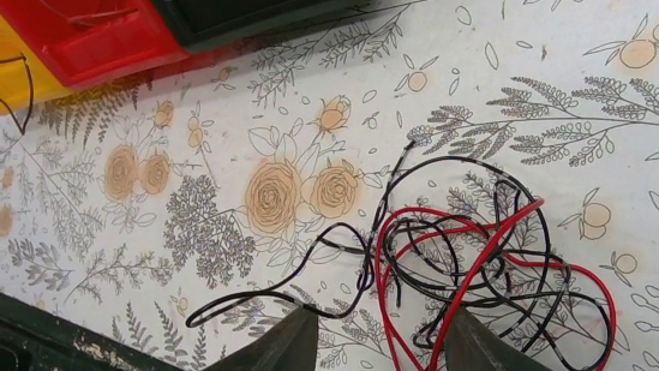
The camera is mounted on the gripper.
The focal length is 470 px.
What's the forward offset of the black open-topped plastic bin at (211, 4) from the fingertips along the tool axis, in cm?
Roughly 15.9cm.
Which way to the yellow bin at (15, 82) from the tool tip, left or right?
Left.
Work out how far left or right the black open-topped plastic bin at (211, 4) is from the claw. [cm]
Left: 8.4cm.
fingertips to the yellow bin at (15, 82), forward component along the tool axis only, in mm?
Roughly 224mm.
